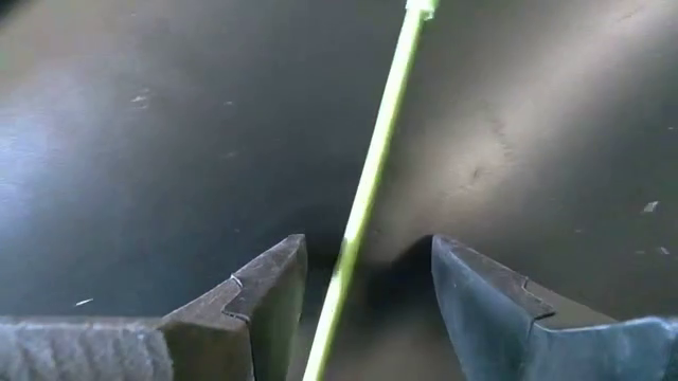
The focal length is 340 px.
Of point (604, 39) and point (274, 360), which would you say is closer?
point (274, 360)

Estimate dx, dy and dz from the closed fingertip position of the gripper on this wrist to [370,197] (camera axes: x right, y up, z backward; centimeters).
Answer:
(-0.1, 1.8, 0.0)

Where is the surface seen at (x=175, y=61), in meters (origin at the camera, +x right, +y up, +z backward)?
(-0.055, 0.044, -0.113)

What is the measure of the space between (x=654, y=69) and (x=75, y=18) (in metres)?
0.192

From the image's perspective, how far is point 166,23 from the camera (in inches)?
4.45

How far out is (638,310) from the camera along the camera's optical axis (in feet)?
0.357

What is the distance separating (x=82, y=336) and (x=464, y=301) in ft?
0.247

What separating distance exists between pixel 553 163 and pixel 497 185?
0.020 m

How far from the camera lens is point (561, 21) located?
0.112 metres

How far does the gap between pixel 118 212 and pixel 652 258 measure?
0.569 feet

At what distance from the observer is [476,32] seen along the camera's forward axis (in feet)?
0.369

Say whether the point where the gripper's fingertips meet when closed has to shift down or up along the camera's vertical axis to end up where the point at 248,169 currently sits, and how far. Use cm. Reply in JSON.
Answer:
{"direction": "up", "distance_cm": 2.7}

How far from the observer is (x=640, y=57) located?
11.2 centimetres

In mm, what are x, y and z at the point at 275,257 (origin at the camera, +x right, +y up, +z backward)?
(-16, -16, -84)

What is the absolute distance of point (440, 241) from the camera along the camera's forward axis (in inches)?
3.90

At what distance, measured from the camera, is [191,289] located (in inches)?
4.32

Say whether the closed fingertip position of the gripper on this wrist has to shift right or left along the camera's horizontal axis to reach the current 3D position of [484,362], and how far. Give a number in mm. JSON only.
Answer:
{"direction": "right", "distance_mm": 21}

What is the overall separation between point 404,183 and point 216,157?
6.1cm

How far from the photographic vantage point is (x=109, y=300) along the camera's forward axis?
11.0 centimetres

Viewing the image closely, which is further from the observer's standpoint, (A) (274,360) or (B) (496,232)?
(B) (496,232)

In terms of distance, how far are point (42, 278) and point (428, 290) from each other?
0.409 ft

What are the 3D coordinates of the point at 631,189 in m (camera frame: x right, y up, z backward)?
(0.094, 0.001, -0.110)

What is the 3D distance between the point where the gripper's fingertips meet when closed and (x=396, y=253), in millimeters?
8

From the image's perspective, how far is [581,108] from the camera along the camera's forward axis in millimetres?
111

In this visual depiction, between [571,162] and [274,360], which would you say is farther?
[571,162]
